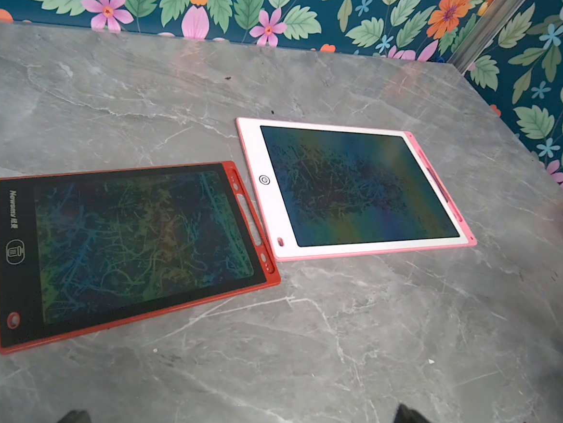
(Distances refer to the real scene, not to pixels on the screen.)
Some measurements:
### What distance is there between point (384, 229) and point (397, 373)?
15.0 cm

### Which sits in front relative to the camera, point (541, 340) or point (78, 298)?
Point (78, 298)

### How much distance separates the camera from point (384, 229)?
38.6 cm

